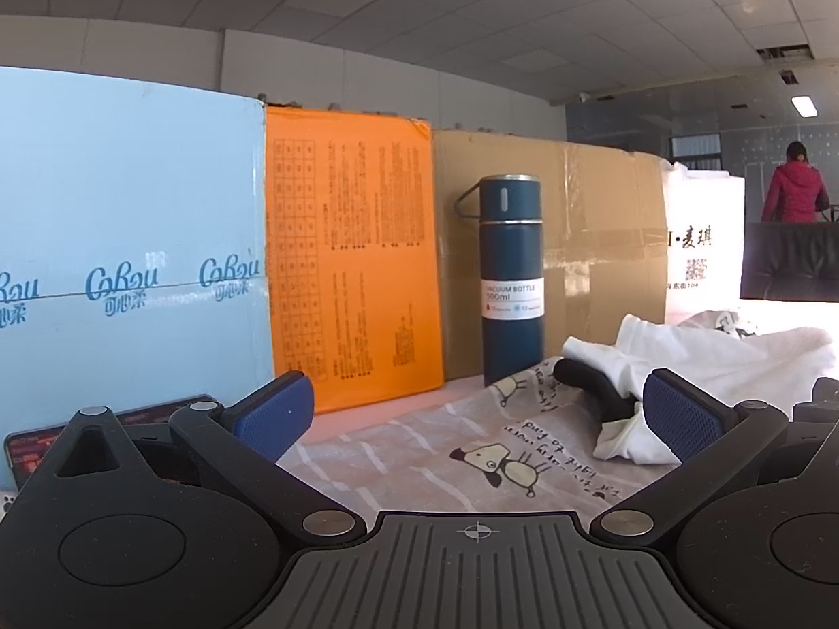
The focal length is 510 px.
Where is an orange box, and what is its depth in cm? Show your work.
Location: (351, 232)
Edges: (344, 113), (359, 404)
Span in the image = √((359 − 344)² + (404 − 113)²) = 291 px
Real span ≈ 28.1 cm
Depth = focal length × real span ÷ span in the image = 510 × 28.1 ÷ 291 = 49.2 cm
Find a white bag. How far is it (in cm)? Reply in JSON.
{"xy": [703, 201], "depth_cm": 83.9}
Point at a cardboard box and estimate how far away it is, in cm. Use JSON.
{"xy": [605, 220], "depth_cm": 68.3}
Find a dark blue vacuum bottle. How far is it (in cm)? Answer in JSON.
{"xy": [510, 201], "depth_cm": 49.7}
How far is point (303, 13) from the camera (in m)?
3.51
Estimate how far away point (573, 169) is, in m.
0.65
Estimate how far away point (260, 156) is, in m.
0.36
